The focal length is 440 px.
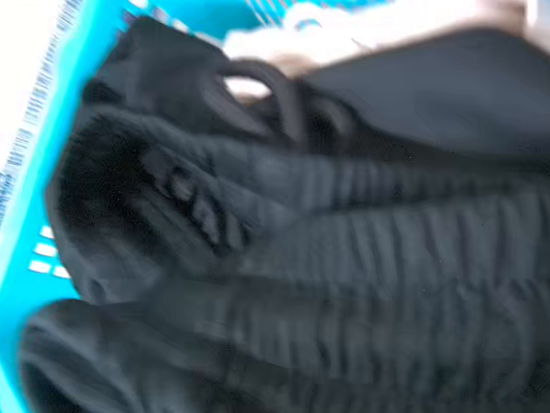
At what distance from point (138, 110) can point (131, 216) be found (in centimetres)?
4.7

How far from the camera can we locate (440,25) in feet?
0.447

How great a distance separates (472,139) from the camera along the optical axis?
0.377 feet

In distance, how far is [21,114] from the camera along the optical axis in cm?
62.5

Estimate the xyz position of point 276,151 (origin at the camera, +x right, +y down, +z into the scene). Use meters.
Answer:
(0.001, -0.015, 0.135)

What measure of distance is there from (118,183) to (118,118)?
3.3 centimetres

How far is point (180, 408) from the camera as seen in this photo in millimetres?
96

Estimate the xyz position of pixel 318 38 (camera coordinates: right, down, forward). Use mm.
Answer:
(16, -55, 164)

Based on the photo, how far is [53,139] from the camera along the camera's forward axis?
10.51 inches

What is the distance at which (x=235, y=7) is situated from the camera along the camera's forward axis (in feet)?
0.926

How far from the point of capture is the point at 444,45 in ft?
0.384

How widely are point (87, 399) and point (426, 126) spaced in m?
0.114

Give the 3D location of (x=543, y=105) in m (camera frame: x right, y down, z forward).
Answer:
(0.063, -0.022, 0.101)

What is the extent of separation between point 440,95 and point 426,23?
0.033m

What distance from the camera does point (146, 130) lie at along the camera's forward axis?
18.4cm

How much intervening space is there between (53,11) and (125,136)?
50.9 centimetres

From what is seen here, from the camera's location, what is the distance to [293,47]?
0.554ft
